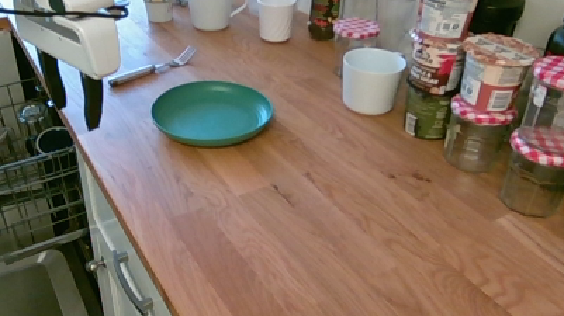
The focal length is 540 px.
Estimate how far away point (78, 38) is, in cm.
66.1
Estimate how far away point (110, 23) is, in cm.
65.2
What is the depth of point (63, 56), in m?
0.70
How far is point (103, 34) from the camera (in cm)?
64.7
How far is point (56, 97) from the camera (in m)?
0.79
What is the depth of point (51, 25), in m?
0.70
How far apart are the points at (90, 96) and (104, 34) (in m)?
0.10
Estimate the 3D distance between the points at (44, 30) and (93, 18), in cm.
10.9
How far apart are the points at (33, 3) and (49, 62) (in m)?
0.12
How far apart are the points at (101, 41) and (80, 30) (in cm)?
2.9
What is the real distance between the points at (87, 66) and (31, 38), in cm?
14.0
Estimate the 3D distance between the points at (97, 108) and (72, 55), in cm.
8.6
